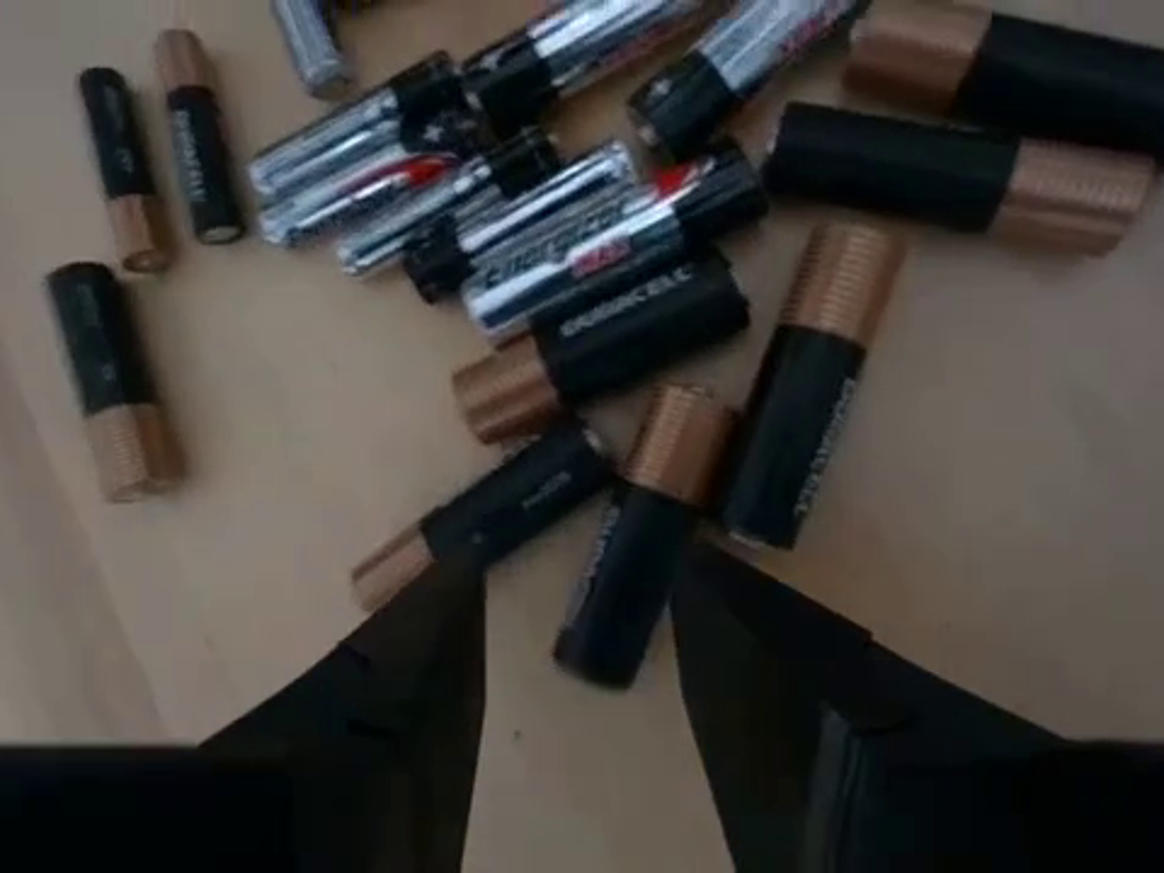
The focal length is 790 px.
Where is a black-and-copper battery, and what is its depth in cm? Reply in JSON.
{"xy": [134, 447], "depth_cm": 15.2}
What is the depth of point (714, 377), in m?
0.130
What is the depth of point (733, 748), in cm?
8.3
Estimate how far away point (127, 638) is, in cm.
16.2
